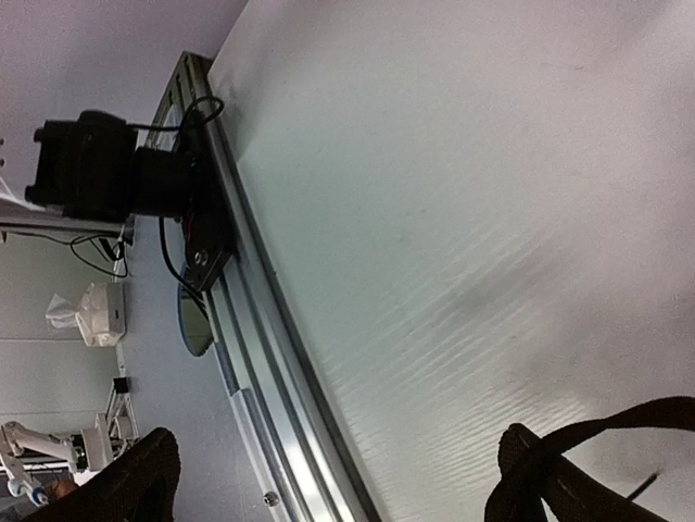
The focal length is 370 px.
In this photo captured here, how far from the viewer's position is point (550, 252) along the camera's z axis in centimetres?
12.8

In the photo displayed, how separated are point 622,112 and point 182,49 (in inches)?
18.03

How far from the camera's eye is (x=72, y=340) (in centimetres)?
127.2

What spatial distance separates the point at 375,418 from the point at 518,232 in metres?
0.119

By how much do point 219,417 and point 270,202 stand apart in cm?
19.0

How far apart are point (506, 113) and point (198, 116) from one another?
12.20 inches

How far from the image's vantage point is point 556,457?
0.229 ft

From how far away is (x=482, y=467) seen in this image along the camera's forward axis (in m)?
0.140

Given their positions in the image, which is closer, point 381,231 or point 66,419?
point 381,231

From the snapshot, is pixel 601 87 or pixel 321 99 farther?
pixel 321 99

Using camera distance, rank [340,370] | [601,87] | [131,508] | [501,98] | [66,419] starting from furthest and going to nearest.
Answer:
[66,419]
[340,370]
[501,98]
[601,87]
[131,508]

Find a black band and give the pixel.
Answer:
[619,418]

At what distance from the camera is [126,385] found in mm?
587

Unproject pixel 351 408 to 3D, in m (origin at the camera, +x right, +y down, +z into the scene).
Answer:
(0.007, 0.083, 0.201)

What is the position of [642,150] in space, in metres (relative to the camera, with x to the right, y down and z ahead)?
(0.109, -0.040, 0.100)

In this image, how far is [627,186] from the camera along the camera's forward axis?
0.346 feet

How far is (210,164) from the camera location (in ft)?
1.031

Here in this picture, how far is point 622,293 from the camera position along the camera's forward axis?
106mm
